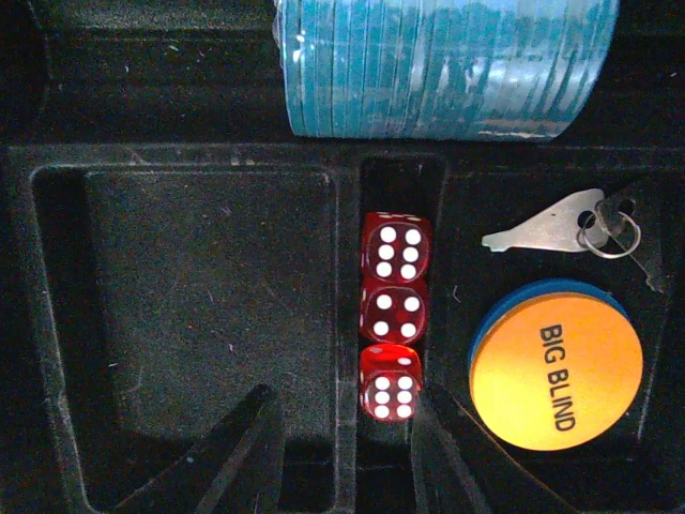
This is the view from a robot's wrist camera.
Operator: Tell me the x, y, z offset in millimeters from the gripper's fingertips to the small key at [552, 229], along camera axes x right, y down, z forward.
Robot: 57, -41, 20
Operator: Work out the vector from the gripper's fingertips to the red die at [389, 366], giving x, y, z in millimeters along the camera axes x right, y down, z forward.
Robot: 11, -5, 14
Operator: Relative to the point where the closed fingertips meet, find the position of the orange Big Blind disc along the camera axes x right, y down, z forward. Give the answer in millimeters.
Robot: 60, -3, 22
